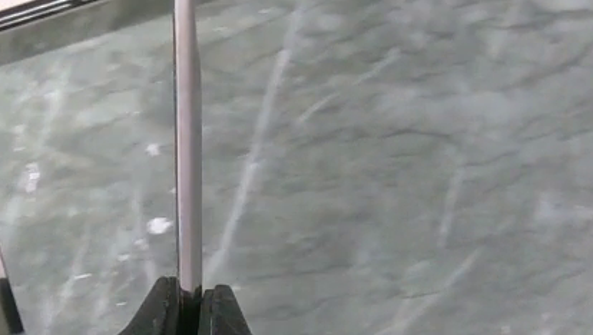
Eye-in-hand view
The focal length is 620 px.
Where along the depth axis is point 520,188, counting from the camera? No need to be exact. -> about 24 centimeters
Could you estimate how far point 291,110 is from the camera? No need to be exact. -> about 24 centimeters
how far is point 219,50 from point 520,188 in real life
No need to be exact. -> about 12 centimeters
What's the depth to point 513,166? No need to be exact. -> about 24 centimeters
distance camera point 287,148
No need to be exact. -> about 24 centimeters
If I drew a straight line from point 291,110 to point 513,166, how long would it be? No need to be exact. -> about 8 centimeters
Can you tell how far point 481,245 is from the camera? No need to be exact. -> about 24 centimeters
